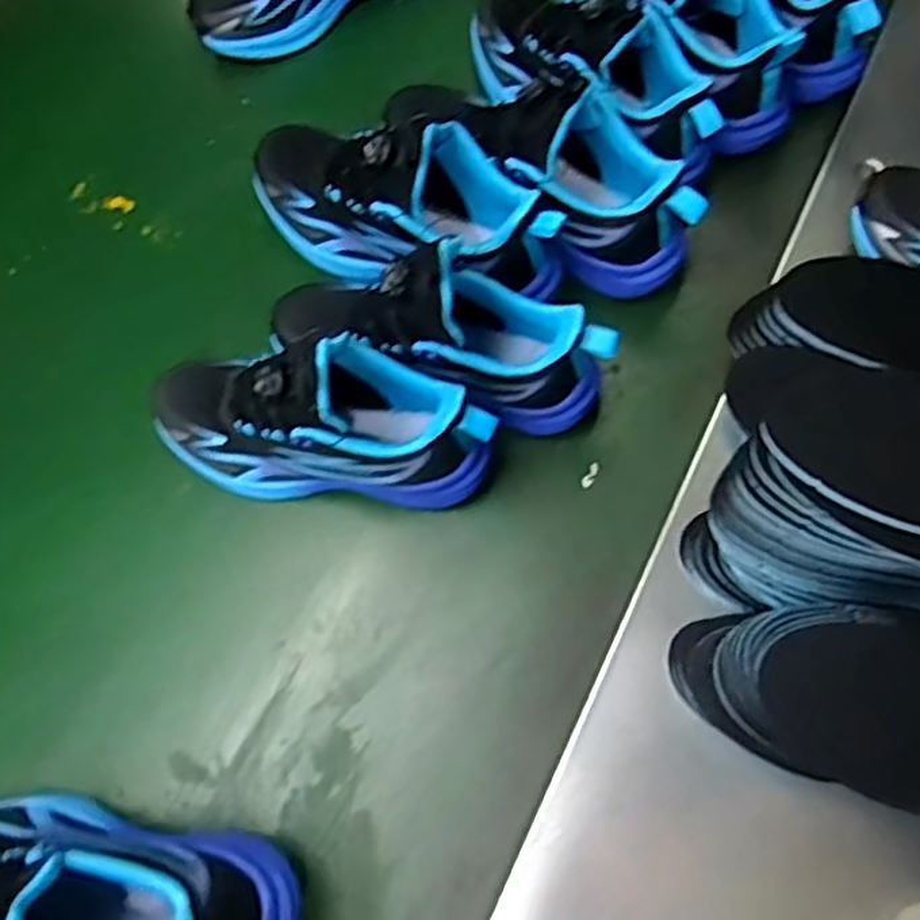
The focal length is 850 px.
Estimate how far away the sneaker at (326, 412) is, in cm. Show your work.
Edge pixels: (153, 407), (497, 429)
Actual span across the line of sight ≈ 22.6 cm
Apparent span = √((497 - 153)² + (429 - 407)²) = 345 px
Depth = focal length × actual span / apparent span = 850 × 22.6 / 345 = 55.7 cm
